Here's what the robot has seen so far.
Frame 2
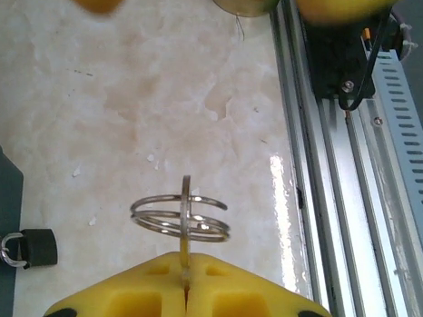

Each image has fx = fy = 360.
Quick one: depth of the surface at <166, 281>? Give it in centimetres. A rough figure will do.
8 cm
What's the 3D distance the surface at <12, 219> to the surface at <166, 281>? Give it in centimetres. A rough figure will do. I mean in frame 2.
27 cm
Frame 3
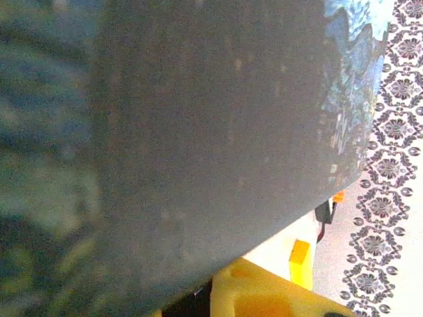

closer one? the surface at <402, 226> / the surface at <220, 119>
the surface at <220, 119>
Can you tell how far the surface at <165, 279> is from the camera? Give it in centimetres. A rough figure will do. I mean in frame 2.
8 cm
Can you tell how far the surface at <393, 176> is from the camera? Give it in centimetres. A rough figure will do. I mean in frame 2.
38 cm
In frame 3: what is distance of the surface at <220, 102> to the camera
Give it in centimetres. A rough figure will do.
6 cm
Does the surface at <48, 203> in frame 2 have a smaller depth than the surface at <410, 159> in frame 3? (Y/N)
Y
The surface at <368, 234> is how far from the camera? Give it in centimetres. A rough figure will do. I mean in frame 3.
57 cm
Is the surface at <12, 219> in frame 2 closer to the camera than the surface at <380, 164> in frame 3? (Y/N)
Y
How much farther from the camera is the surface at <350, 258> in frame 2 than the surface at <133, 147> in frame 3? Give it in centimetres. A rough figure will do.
30 cm
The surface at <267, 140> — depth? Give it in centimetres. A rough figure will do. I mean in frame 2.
38 cm
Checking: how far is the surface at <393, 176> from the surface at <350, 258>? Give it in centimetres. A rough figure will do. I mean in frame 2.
10 cm
